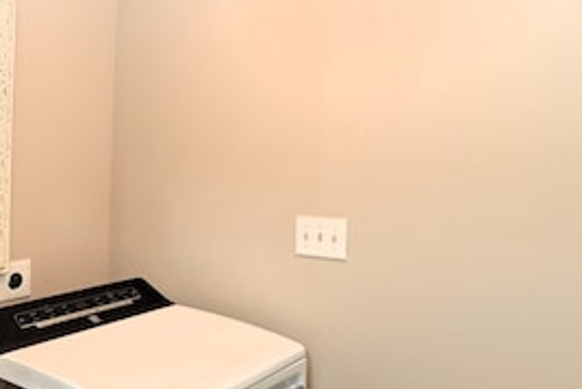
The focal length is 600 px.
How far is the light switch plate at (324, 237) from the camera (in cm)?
172.6
